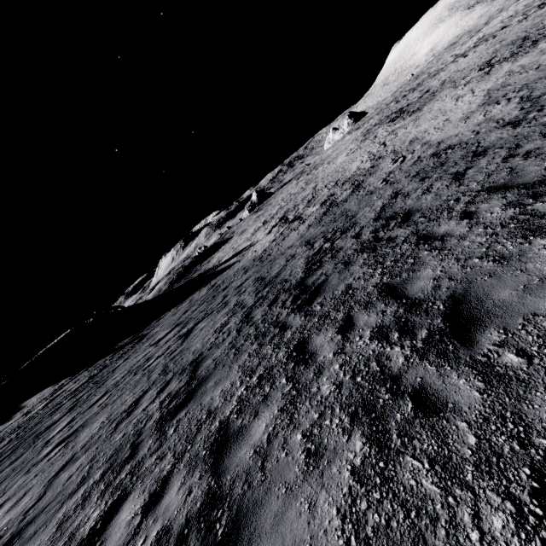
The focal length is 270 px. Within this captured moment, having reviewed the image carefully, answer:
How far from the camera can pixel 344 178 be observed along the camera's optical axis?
2592 cm

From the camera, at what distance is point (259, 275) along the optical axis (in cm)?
1445

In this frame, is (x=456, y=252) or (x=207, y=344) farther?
(x=207, y=344)

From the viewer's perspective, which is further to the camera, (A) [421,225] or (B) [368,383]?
(A) [421,225]

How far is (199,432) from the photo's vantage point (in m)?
4.99

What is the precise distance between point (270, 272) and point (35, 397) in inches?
926

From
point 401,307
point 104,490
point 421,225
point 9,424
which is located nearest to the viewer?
point 401,307

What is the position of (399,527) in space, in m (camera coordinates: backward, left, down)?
(-2.22, -1.03, 2.07)

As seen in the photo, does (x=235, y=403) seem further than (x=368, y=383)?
Yes

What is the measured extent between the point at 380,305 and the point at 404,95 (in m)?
66.4

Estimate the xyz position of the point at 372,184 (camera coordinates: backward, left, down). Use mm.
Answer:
(-16984, -6183, -5493)

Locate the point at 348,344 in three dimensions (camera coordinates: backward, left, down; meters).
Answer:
(-4.76, -1.32, 1.24)

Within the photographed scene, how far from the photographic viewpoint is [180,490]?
3982 mm

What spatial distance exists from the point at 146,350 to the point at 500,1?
401 feet

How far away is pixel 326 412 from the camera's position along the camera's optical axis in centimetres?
371

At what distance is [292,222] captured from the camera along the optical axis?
83.4 ft

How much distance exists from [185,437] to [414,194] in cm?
1068

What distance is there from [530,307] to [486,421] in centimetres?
169

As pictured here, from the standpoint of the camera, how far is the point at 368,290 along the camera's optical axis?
6.04 metres

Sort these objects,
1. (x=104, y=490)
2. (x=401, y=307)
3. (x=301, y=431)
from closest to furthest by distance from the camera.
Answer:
(x=301, y=431), (x=401, y=307), (x=104, y=490)

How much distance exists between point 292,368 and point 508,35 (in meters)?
43.0

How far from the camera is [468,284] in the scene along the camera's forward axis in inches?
170

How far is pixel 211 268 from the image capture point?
1480 inches
